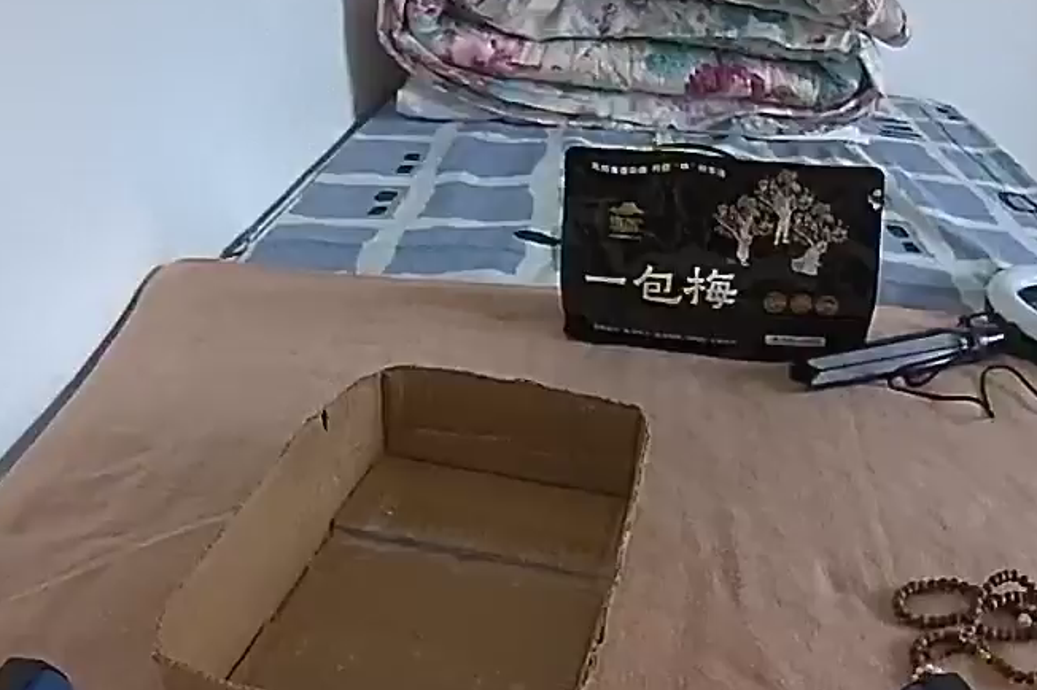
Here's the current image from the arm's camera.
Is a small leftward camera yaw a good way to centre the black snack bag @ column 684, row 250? no
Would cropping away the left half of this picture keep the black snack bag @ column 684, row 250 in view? yes
